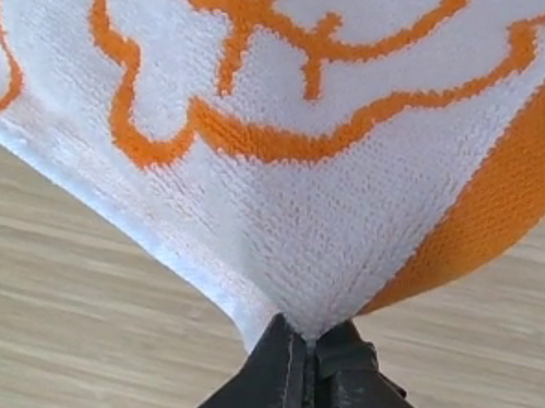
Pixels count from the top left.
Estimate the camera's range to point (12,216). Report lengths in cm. 30.4 centimeters
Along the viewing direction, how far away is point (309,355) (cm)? 11.4 centimeters
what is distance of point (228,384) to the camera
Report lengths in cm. 10.0 centimeters
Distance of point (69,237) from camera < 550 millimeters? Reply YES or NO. YES
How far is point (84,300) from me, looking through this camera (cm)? 31.1 centimeters
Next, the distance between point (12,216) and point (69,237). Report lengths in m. 0.025 meters
